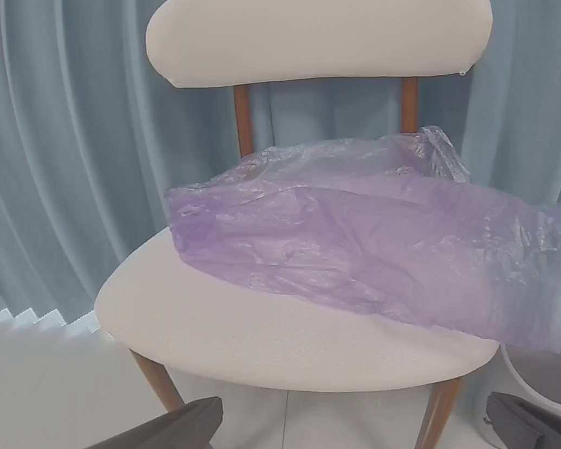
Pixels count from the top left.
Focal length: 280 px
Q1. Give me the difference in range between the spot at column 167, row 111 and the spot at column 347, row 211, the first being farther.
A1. 301 millimetres.

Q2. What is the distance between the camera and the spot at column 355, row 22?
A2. 351 millimetres.

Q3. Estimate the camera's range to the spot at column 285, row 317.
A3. 204 millimetres.

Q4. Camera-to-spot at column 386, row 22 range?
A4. 333 millimetres.

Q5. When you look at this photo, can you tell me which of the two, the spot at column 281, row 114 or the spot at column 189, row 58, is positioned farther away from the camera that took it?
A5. The spot at column 281, row 114.

